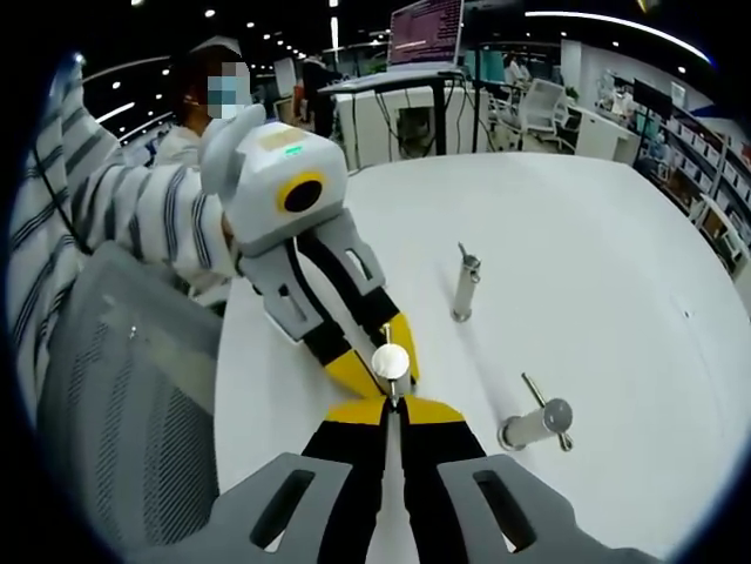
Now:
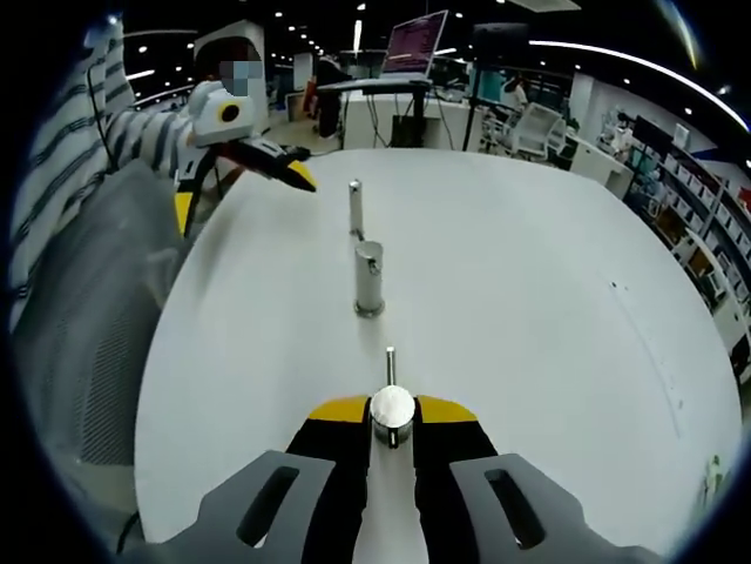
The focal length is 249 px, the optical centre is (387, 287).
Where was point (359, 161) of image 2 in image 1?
[404, 181]
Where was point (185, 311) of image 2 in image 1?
[252, 468]
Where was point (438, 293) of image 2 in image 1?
[573, 391]
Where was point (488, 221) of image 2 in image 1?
[584, 262]
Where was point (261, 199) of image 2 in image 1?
hidden
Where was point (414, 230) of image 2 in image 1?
[524, 298]
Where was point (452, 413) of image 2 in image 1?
on the gripper
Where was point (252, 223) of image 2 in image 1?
hidden
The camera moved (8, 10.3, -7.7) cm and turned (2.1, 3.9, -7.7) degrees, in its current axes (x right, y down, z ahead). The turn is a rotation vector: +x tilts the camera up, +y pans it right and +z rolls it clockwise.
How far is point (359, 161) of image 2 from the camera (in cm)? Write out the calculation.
In image 1: (404, 181)
Lens distortion: too large to triangulate
Estimated depth ≈ 46.0 cm
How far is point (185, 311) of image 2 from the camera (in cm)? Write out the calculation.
In image 1: (252, 468)
Lens distortion: too large to triangulate
Estimated depth ≈ 19.7 cm
